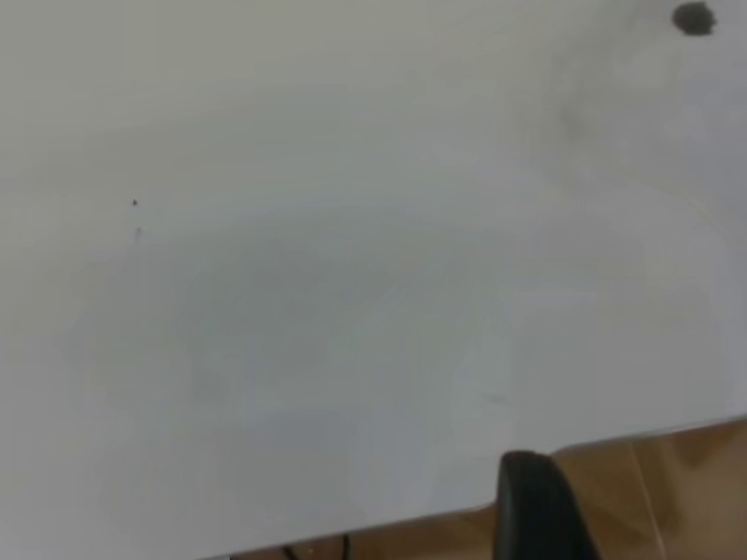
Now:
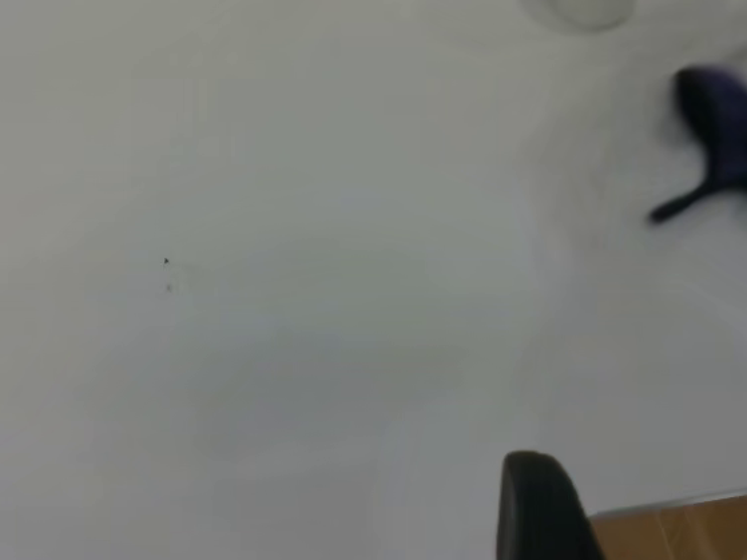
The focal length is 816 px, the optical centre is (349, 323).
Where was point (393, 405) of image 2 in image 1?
[375, 345]
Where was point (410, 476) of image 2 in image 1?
[393, 414]
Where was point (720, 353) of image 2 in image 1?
[694, 288]
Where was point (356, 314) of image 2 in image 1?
[337, 254]
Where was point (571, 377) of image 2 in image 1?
[549, 314]
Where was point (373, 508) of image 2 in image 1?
[357, 446]
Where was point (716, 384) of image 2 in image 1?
[689, 319]
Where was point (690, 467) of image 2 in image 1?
[661, 400]
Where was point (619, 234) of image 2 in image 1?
[599, 168]
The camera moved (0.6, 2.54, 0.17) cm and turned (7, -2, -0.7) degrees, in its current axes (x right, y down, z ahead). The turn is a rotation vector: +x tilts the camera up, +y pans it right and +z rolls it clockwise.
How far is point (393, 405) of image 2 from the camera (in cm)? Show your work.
Match in image 1: (375, 345)
Lens distortion: small
Corrected for the turn = (375, 345) rotated by (-7, 2, 0.7) degrees = (403, 446)
Shift in y = 446 - 405 = 41 px
Pixels from centre = 446 - 323 = 123 px
Depth = (focal length × move down - pixels from centre × move ahead) / shift = (816 × 2.54 - 123 × 0.17) / 41 = (2072.64 - 20.91) / 41 = 2051.73 / 41 = 50.0 cm
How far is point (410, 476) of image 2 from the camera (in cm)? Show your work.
Match in image 1: (393, 414)
Lens distortion: small
Corrected for the turn = (393, 414) rotated by (-7, 2, 0.7) degrees = (421, 518)
Shift in y = 518 - 476 = 42 px
Pixels from centre = 518 - 323 = 195 px
Depth = (focal length × move down - pixels from centre × move ahead) / shift = (816 × 2.54 - 195 × 0.17) / 42 = (2072.64 - 33.15) / 42 = 2039.49 / 42 = 48.6 cm
